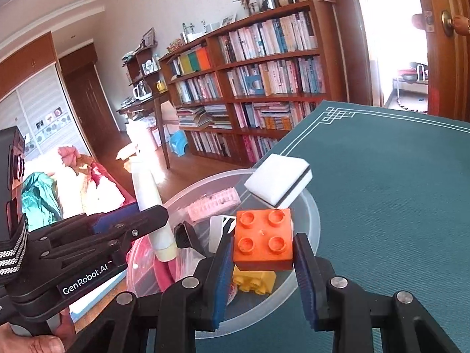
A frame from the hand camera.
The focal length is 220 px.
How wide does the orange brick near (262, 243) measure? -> About 3.1 cm
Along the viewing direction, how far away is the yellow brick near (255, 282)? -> About 17.6 cm
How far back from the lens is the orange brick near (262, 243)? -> About 11.4 cm
